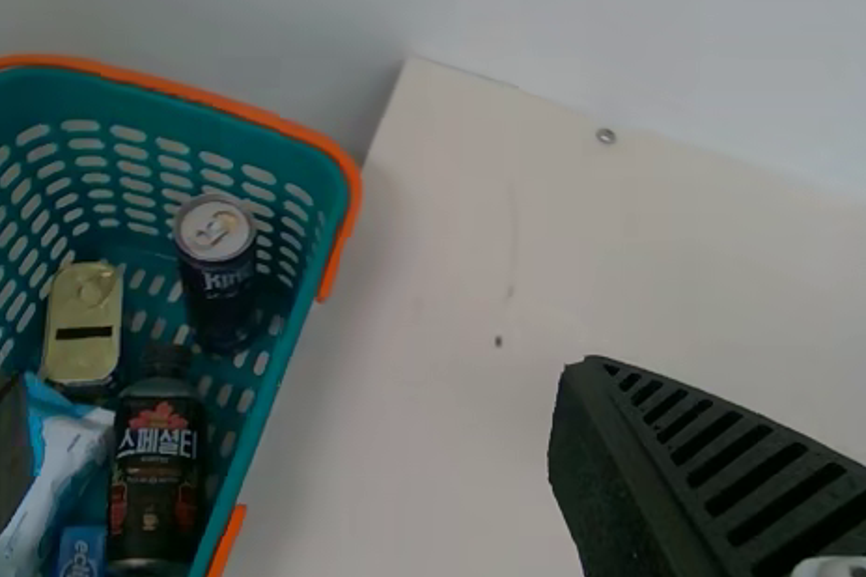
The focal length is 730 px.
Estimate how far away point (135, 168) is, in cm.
56.2
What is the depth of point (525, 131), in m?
0.565
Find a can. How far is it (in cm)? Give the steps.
Position in the image: (213, 225)
Endpoints: (180, 272), (254, 272)
Size in pixels = 254 - 180 = 74 px
Actual size ~ 5.0 cm
Distance from the camera = focal length * actual size / size in pixels = 730 * 5.0 / 74 = 49.3 cm
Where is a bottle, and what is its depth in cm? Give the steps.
Position in the image: (159, 467)
Endpoints: (154, 569), (162, 343)
Size in pixels = sqrt((162 - 154)**2 + (569 - 343)**2) = 226 px
Actual size ~ 16.5 cm
Distance from the camera = focal length * actual size / size in pixels = 730 * 16.5 / 226 = 53.3 cm
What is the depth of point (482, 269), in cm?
50.8
